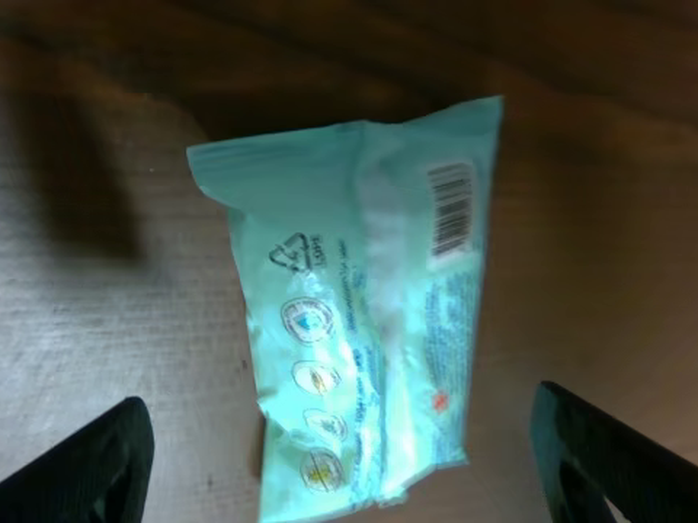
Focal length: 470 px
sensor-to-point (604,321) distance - 8.3 inches
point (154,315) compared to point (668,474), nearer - point (668,474)
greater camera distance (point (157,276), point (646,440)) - point (157,276)
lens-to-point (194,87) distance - 4.3 inches
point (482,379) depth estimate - 7.5 inches
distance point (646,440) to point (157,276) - 4.3 inches
